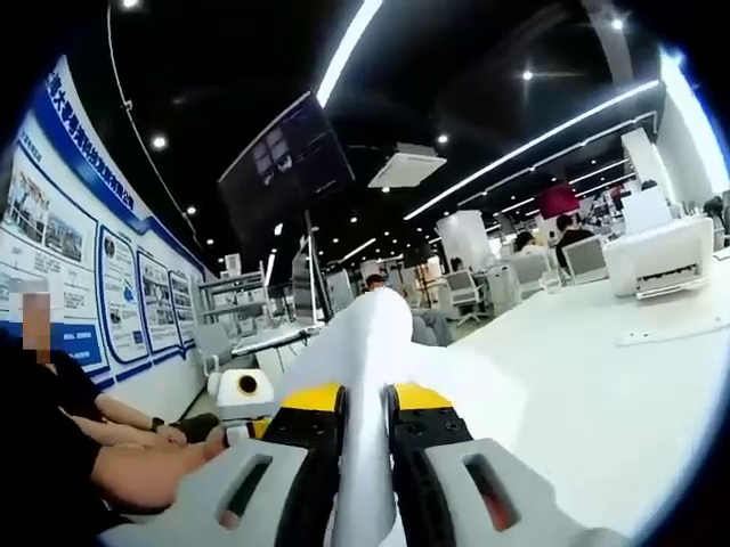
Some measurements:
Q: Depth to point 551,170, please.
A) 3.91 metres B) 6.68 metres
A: A) 3.91 metres
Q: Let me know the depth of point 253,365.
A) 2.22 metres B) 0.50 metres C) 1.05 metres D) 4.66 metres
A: A) 2.22 metres
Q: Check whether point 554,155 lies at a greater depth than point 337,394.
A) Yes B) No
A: A) Yes
